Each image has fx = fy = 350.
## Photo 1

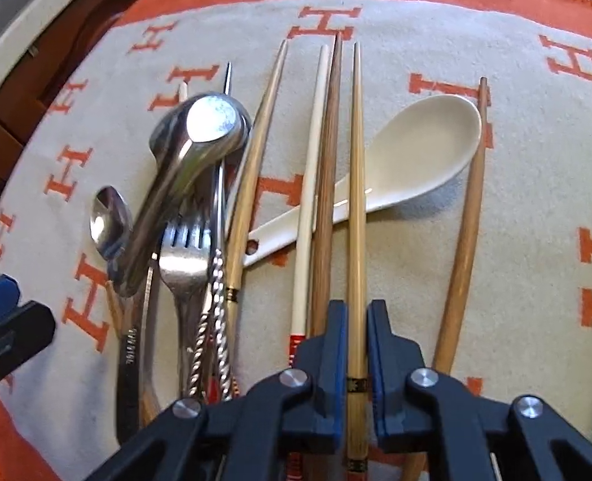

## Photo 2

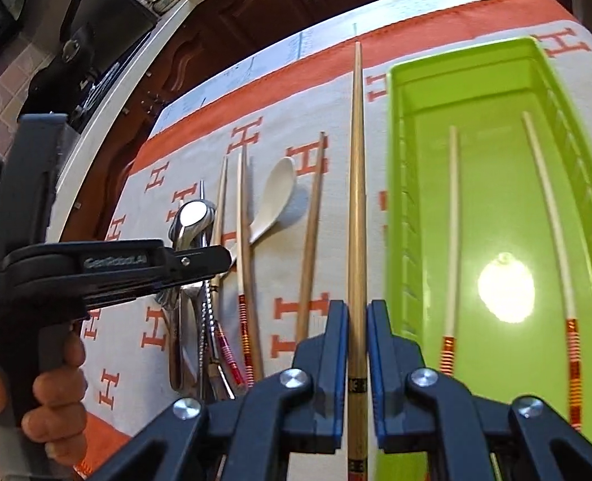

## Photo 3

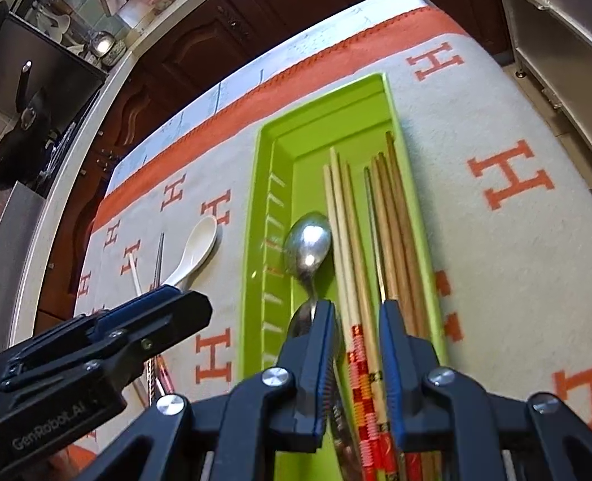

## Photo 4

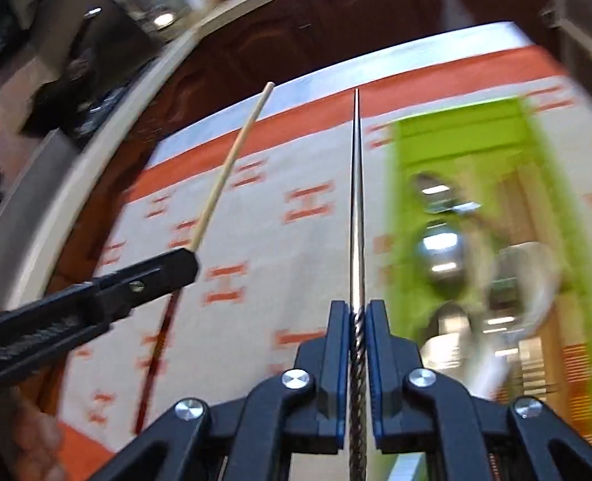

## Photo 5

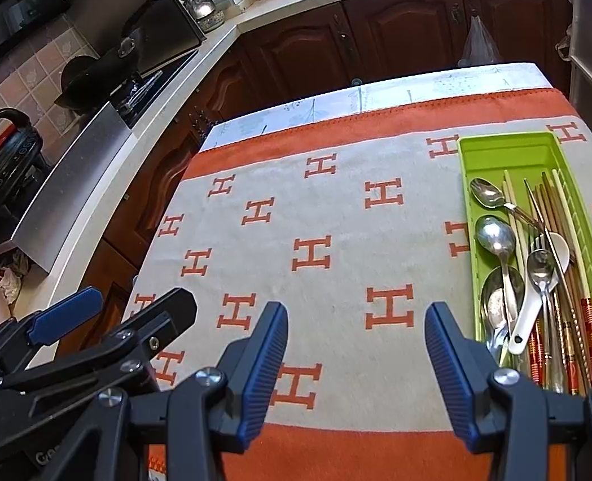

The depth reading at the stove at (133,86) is 34 inches.
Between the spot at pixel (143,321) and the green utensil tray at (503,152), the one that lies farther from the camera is the green utensil tray at (503,152).
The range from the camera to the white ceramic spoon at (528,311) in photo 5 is 9 inches.
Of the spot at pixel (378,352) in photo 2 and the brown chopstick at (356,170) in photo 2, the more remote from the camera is the brown chopstick at (356,170) in photo 2.
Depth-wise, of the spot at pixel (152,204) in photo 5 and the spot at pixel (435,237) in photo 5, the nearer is the spot at pixel (435,237) in photo 5.
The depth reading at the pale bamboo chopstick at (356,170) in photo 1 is 6 inches.
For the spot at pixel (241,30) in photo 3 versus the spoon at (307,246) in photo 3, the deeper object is the spot at pixel (241,30) in photo 3.
